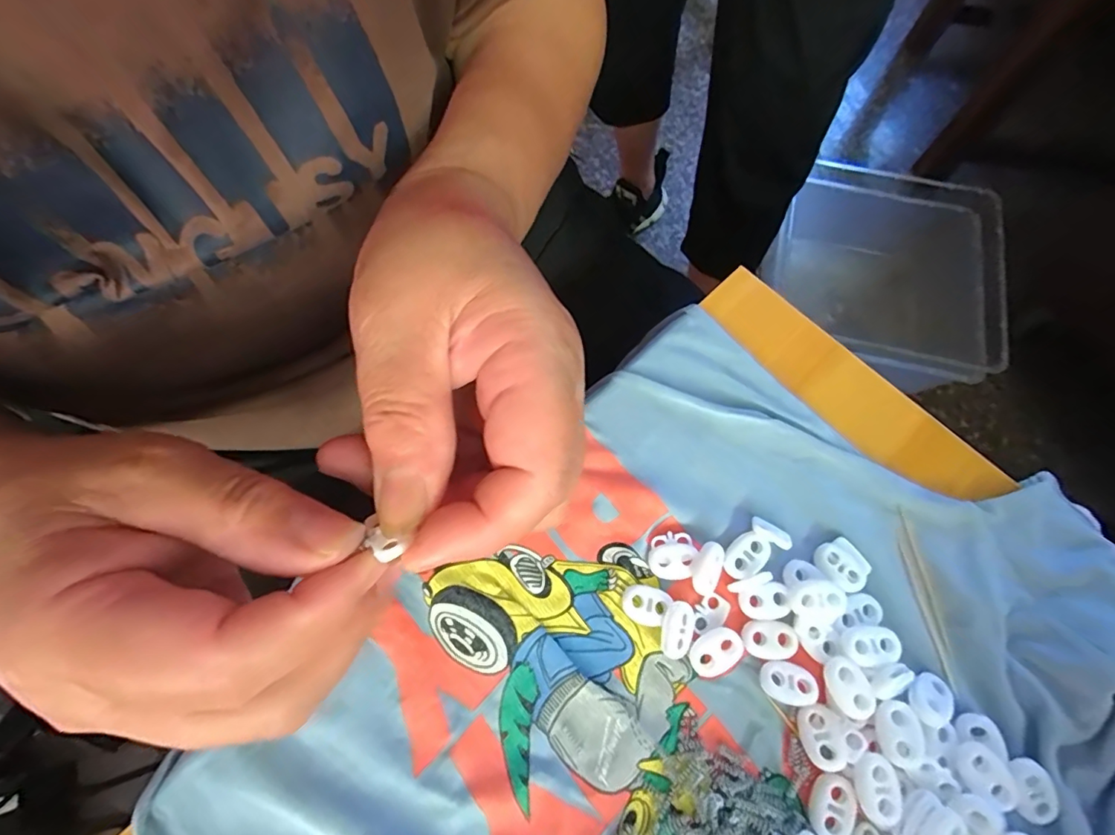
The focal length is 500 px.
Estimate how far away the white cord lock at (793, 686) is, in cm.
20.1
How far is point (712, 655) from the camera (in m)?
0.203
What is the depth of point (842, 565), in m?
0.215
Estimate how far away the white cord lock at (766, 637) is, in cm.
20.7
